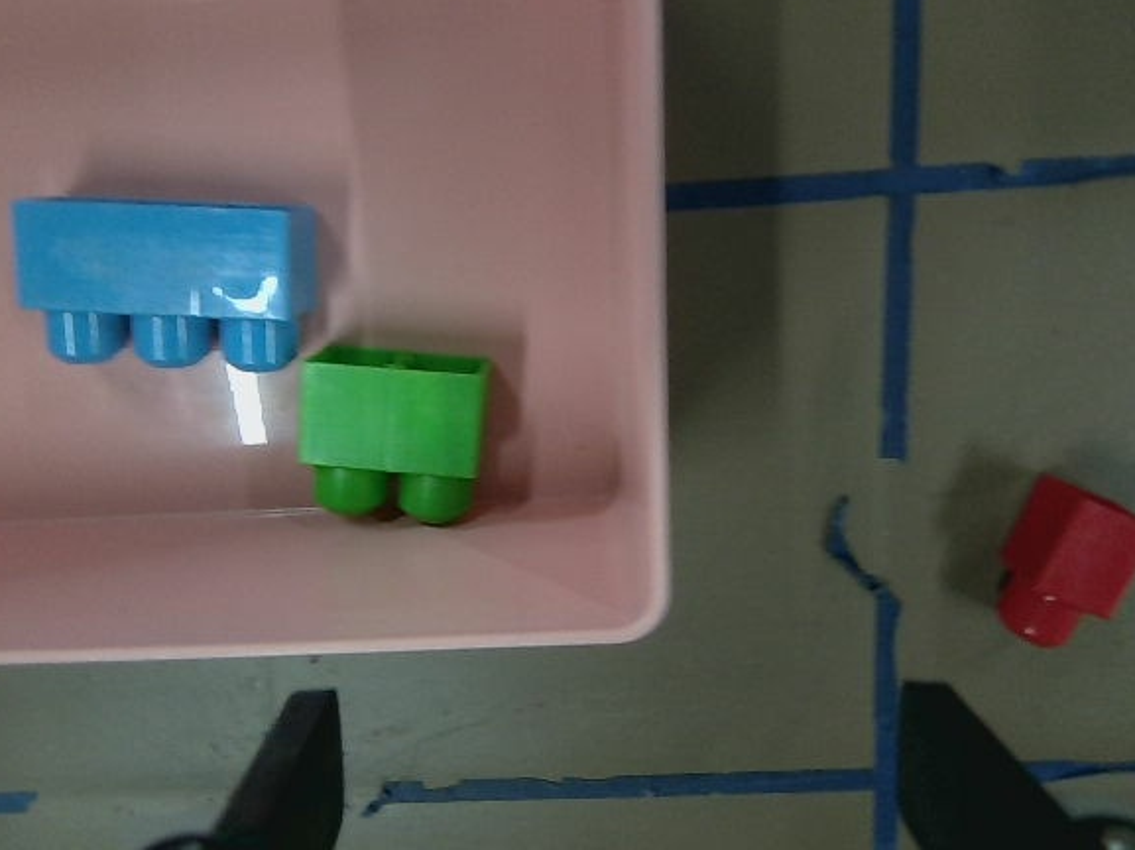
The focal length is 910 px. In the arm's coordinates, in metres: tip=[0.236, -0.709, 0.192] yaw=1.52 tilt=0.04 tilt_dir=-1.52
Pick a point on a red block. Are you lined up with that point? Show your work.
Red block: pixel (1075, 553)
Spot straight below the gripper: (600, 471)
Error right in the picture ≈ 0.166 m
Error up in the picture ≈ -0.026 m
Picture right, in the arm's axes = (cos(yaw), sin(yaw)) = (cos(1.52), sin(1.52)) = (0.051, 0.999)
Picture up, in the arm's axes = (-sin(yaw), cos(yaw)) = (-0.999, 0.051)
Move = error right × picture right + error up × picture up = 0.166 × (0.051, 0.999) + (-0.026) × (-0.999, 0.051) = (0.034, 0.165) m
New position = tip + move = (0.236, -0.709) + (0.034, 0.165) = (0.270, -0.544) m
Length of the move = √(0.034² + 0.165²) = 0.168 m
Lined up (within 0.02 m)? 0.168 ≥ 0.02, so no
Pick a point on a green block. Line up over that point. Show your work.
Green block: pixel (382, 412)
Spot straight below the gripper: (600, 471)
Error right in the picture ≈ -0.076 m
Error up in the picture ≈ 0.029 m
Picture right, in the arm's axes = (cos(yaw), sin(yaw)) = (cos(1.52), sin(1.52)) = (0.051, 0.999)
Picture up, in the arm's axes = (-sin(yaw), cos(yaw)) = (-0.999, 0.051)
Move = error right × picture right + error up × picture up = -0.076 × (0.051, 0.999) + 0.029 × (-0.999, 0.051) = (-0.033, -0.074) m
New position = tip + move = (0.236, -0.709) + (-0.033, -0.074) = (0.203, -0.783) m
Length of the move = √((-0.033)² + (-0.074)²) = 0.081 m
Lined up before moving (within 0.02 m)? 0.081 ≥ 0.02, so no
